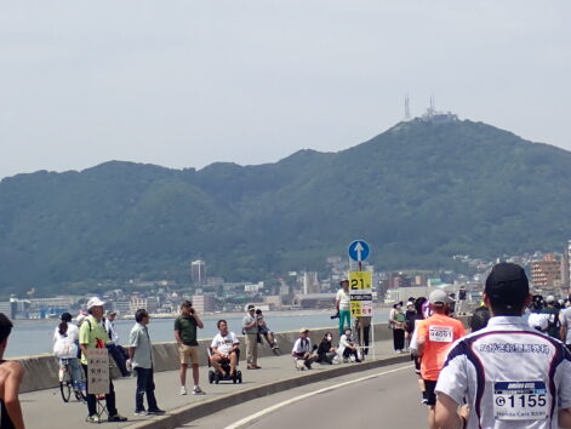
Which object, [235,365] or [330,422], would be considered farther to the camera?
[235,365]

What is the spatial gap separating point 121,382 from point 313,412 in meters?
8.55

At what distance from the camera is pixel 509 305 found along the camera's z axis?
625 cm

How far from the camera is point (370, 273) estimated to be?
128ft

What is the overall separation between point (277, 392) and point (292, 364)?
375 inches

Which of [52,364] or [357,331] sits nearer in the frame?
[52,364]

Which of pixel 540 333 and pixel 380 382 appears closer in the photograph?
pixel 540 333

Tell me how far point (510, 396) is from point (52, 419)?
1622cm

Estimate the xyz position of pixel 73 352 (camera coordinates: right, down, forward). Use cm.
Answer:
(-391, 253, 2553)

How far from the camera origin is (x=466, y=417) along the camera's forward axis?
6.24 m

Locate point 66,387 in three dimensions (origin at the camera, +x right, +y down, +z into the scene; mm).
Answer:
(-4156, 3266, 26271)

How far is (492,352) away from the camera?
243 inches

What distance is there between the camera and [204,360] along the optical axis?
3933 cm

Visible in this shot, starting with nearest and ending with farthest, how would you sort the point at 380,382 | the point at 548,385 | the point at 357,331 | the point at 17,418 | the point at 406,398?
the point at 548,385
the point at 17,418
the point at 406,398
the point at 380,382
the point at 357,331

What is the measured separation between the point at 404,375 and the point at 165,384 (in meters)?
8.05

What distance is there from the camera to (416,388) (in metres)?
30.6

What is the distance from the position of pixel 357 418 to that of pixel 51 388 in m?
9.65

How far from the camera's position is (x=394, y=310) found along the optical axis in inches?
2108

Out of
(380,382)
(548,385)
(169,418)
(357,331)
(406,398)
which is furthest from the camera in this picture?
(357,331)

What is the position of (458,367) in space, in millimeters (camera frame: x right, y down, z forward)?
(769, 679, 6188)

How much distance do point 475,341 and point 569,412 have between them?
519mm

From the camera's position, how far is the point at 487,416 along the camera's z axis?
243 inches

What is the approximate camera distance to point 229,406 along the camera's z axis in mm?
26739
